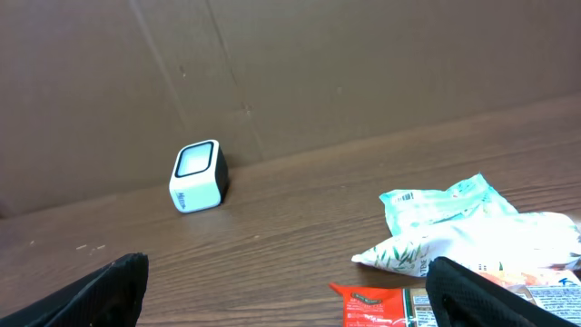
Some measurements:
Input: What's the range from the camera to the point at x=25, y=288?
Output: about 18.7 inches
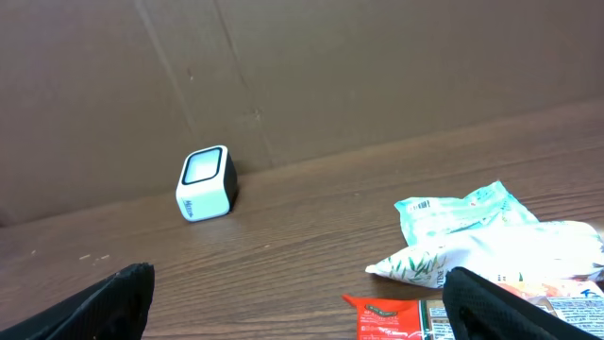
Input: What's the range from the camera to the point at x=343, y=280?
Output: about 13.1 inches
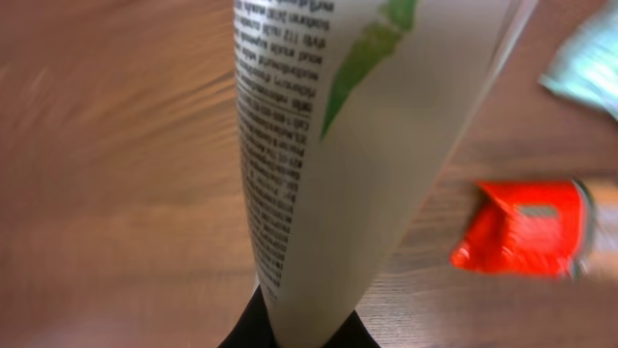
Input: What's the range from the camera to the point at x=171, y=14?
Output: about 12.2 inches
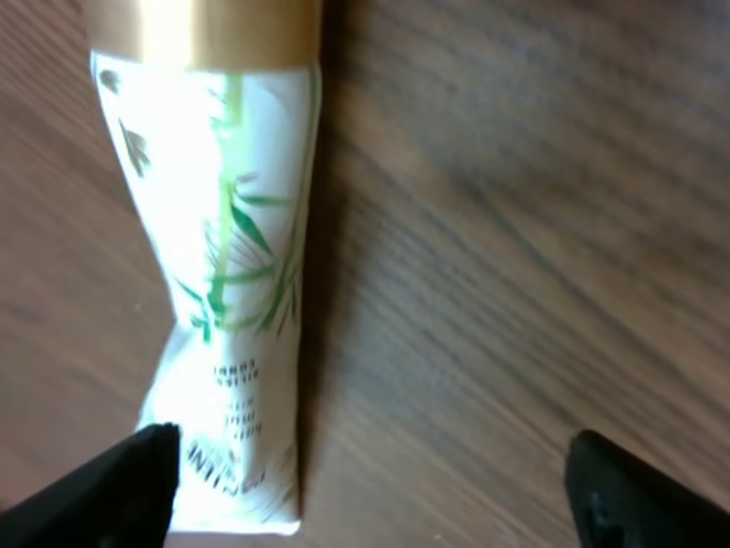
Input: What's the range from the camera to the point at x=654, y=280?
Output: about 4.8 inches
